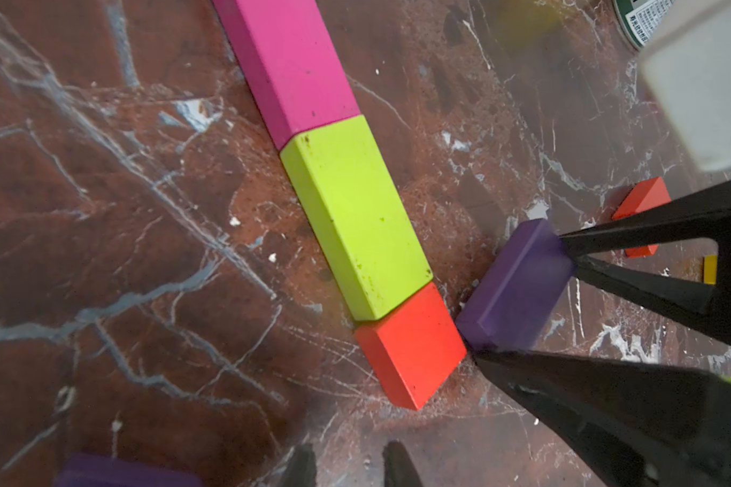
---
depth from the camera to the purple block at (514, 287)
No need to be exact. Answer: 15 cm
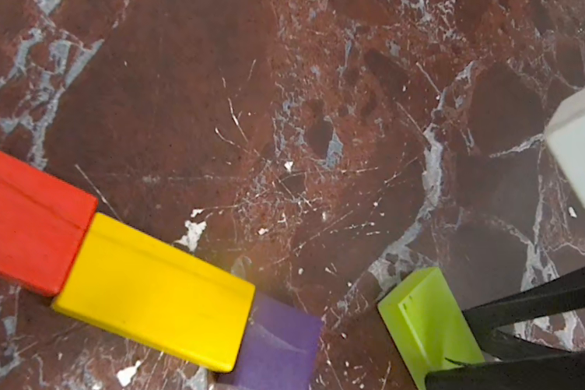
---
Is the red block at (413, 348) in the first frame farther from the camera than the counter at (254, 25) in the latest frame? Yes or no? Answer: no
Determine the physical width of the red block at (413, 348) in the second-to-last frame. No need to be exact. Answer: 3 cm
